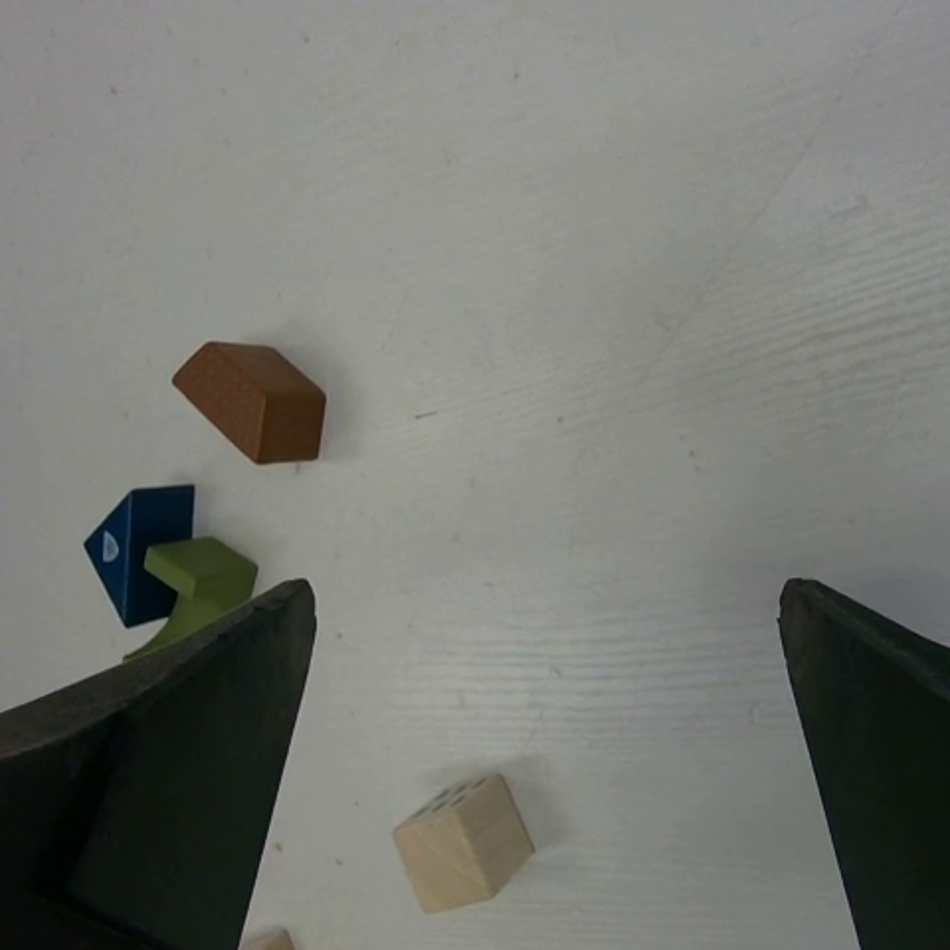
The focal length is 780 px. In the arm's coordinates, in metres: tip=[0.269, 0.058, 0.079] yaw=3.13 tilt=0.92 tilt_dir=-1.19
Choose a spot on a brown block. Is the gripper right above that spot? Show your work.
Brown block: pixel (268, 406)
Spot straight below the gripper: (692, 533)
Offset right in the image ≈ -0.138 m
Offset up in the image ≈ 0.039 m
Image right, in the arm's axes = (cos(yaw), sin(yaw)) = (cos(3.13), sin(3.13)) = (-1.000, 0.012)
Image up, in the arm's axes = (-sin(yaw), cos(yaw)) = (-0.012, -1.000)
Move = offset right · image right + offset up · image up = -0.138 · (-1.000, 0.012) + 0.039 · (-0.012, -1.000) = (0.138, -0.041) m
New position = tip + move = (0.269, 0.058) + (0.138, -0.041) = (0.407, 0.017) m
Length of the move = √(0.138² + (-0.041)²) = 0.144 m
Lined up (within 0.02 m)? 0.144 ≥ 0.02, so no
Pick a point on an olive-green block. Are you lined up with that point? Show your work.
Olive-green block: pixel (210, 574)
Spot straight below the gripper: (692, 533)
Offset right in the image ≈ -0.180 m
Offset up in the image ≈ -0.023 m
Image right, in the arm's axes = (cos(yaw), sin(yaw)) = (cos(3.13), sin(3.13)) = (-1.000, 0.012)
Image up, in the arm's axes = (-sin(yaw), cos(yaw)) = (-0.012, -1.000)
Move = offset right · image right + offset up · image up = -0.180 · (-1.000, 0.012) + (-0.023) · (-0.012, -1.000) = (0.180, 0.021) m
New position = tip + move = (0.269, 0.058) + (0.180, 0.021) = (0.449, 0.079) m
Length of the move = √(0.180² + 0.021²) = 0.181 m
Lined up (within 0.02 m)? 0.181 ≥ 0.02, so no
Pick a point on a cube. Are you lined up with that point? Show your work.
Cube: pixel (153, 515)
Spot straight below the gripper: (692, 533)
Offset right in the image ≈ -0.212 m
Offset up in the image ≈ -0.001 m
Image right, in the arm's axes = (cos(yaw), sin(yaw)) = (cos(3.13), sin(3.13)) = (-1.000, 0.012)
Image up, in the arm's axes = (-sin(yaw), cos(yaw)) = (-0.012, -1.000)
Move = offset right · image right + offset up · image up = -0.212 · (-1.000, 0.012) + (-0.001) · (-0.012, -1.000) = (0.212, -0.002) m
New position = tip + move = (0.269, 0.058) + (0.212, -0.002) = (0.481, 0.056) m
Length of the move = √(0.212² + (-0.002)²) = 0.212 m
Lined up (within 0.02 m)? 0.212 ≥ 0.02, so no
